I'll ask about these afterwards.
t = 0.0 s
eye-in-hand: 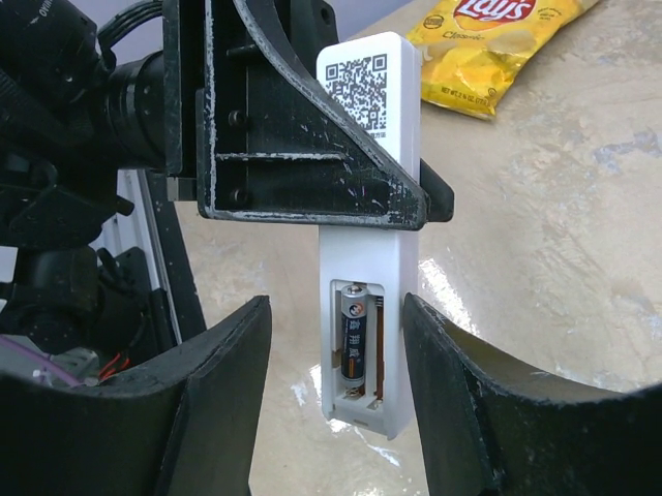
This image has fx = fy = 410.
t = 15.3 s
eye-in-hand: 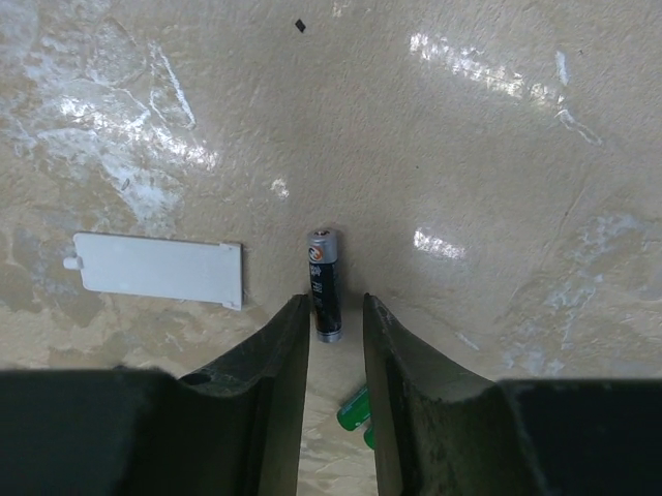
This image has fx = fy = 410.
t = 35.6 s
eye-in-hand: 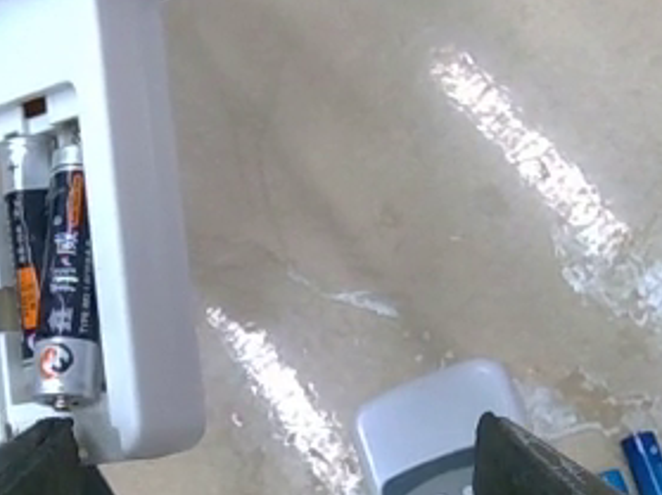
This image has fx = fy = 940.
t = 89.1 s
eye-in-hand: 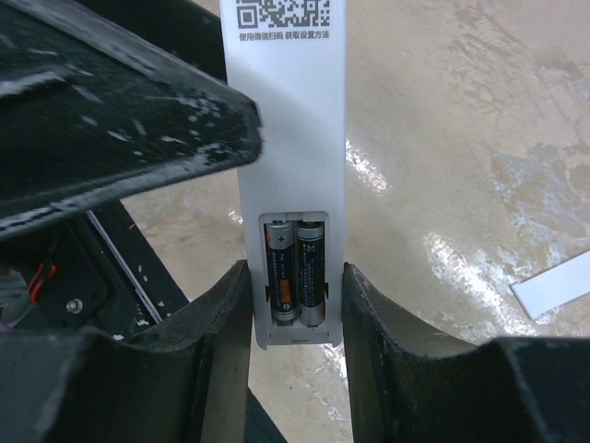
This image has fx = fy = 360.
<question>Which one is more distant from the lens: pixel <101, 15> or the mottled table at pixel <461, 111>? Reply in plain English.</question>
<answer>Of pixel <101, 15> and the mottled table at pixel <461, 111>, the one farther from the camera is the mottled table at pixel <461, 111>.</answer>
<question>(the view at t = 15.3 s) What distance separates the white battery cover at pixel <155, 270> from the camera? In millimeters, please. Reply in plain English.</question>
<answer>The white battery cover at pixel <155, 270> has a depth from the camera of 151 millimetres.</answer>
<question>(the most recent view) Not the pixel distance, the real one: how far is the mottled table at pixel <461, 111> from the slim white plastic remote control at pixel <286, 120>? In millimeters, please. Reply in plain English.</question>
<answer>The straight-line distance between the mottled table at pixel <461, 111> and the slim white plastic remote control at pixel <286, 120> is 226 millimetres.</answer>
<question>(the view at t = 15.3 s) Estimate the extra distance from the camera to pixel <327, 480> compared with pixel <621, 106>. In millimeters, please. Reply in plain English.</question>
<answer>Pixel <327, 480> is more remote from the camera than pixel <621, 106> by 79 millimetres.</answer>
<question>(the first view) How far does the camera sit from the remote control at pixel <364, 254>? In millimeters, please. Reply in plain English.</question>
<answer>The distance between the camera and the remote control at pixel <364, 254> comes out to 150 millimetres.</answer>
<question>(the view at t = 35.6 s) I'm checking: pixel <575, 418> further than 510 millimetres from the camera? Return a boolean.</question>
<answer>False</answer>
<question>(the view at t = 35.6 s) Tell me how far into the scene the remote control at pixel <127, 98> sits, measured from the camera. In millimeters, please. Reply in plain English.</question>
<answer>The depth of the remote control at pixel <127, 98> is 150 millimetres.</answer>
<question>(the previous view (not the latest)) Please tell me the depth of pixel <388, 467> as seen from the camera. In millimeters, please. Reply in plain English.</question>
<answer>Along the camera's viewing axis, pixel <388, 467> is 290 millimetres out.</answer>
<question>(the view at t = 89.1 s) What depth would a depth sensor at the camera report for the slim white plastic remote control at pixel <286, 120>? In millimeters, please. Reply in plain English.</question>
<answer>The distance from the camera to the slim white plastic remote control at pixel <286, 120> is 110 millimetres.</answer>
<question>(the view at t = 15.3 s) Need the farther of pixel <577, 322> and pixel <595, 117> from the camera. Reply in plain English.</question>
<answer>For pixel <577, 322> versus pixel <595, 117>, the deeper object is pixel <577, 322>.</answer>
